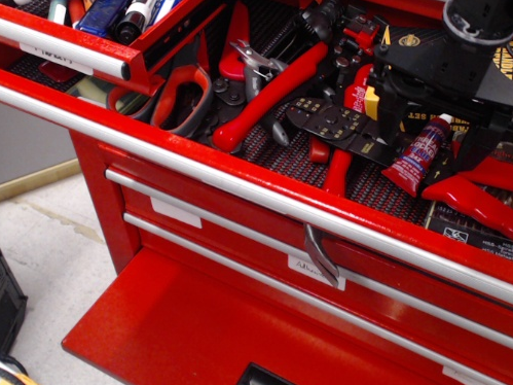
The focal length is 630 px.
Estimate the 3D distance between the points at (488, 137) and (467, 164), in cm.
3.1
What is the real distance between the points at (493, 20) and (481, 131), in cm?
8.0
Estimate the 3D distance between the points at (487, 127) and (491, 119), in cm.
0.5
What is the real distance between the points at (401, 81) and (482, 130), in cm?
5.6
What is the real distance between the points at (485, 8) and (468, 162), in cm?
11.5
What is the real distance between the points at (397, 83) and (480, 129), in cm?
5.7
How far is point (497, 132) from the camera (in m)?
0.37
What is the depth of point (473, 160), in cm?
39.6
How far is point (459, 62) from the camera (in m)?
0.35
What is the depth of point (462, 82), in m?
0.36
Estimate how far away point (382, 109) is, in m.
0.39
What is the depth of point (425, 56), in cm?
37.7
